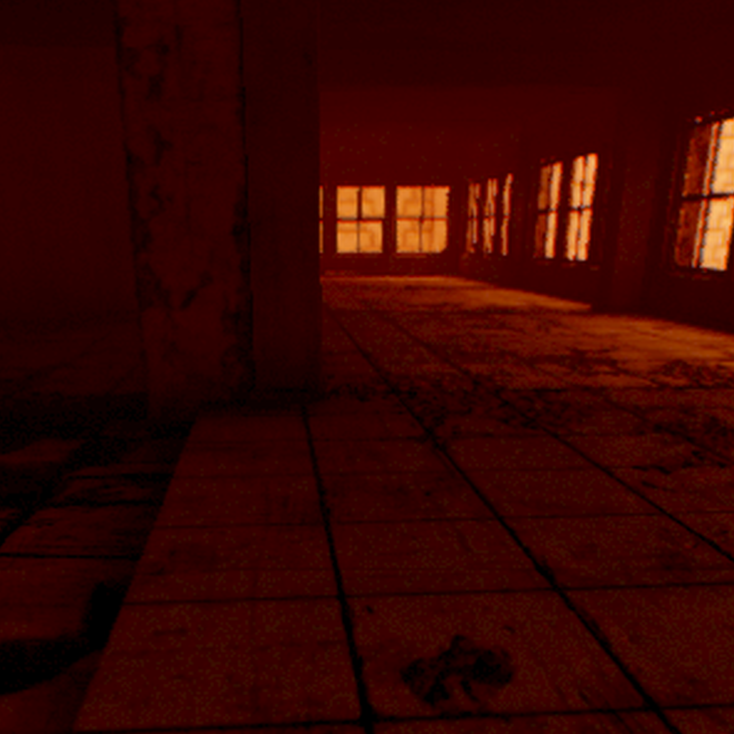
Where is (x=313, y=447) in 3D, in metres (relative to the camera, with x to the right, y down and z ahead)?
(-0.23, 0.37, 3.44)

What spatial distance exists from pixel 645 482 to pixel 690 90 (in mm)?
7351

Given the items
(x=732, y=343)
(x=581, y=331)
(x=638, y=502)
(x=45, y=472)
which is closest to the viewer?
(x=638, y=502)

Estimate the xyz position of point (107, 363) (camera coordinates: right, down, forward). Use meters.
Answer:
(-1.90, 0.02, 5.85)

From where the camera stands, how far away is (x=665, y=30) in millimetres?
8389

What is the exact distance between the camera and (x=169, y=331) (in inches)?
171

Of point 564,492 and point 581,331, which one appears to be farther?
point 581,331

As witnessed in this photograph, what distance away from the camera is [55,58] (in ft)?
28.7

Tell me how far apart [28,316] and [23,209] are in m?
1.11

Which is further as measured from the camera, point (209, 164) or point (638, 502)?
point (209, 164)

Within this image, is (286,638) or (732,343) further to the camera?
(732,343)

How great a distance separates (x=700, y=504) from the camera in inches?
107

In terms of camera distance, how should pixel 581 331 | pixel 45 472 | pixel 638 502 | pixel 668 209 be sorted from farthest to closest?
pixel 668 209 > pixel 581 331 > pixel 45 472 > pixel 638 502

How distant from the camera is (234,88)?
4.22 metres

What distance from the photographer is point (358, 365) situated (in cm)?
578

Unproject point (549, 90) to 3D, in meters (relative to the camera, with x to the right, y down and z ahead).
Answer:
(1.93, -2.82, 9.48)

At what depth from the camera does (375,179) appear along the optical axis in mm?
19197

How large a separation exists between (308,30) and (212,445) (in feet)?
6.85

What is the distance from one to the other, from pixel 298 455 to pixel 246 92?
6.32 ft

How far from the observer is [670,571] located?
6.97 feet

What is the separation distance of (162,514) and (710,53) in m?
7.97

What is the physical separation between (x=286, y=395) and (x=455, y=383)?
120 cm

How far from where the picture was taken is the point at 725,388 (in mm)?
4951
